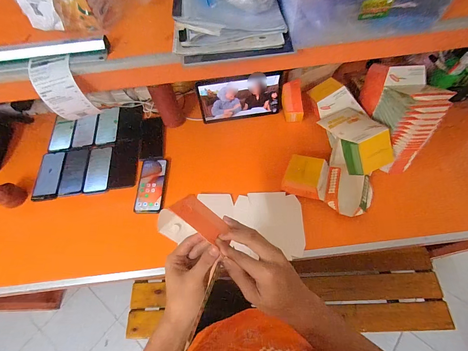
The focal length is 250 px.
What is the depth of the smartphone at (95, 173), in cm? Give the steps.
Edges: (100, 147), (94, 193)
Actual span across the line of sight: about 14.4 cm
Span in pixels = sqrt((100 - 94)^2 + (193 - 147)^2) = 46 px
Depth = focal length * actual span / span in pixels = 250 * 14.4 / 46 = 78.3 cm
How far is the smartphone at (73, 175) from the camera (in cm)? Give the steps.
Edges: (79, 149), (69, 195)
Actual span across the line of sight: about 14.6 cm
Span in pixels = sqrt((79 - 69)^2 + (195 - 149)^2) = 47 px
Depth = focal length * actual span / span in pixels = 250 * 14.6 / 47 = 77.7 cm
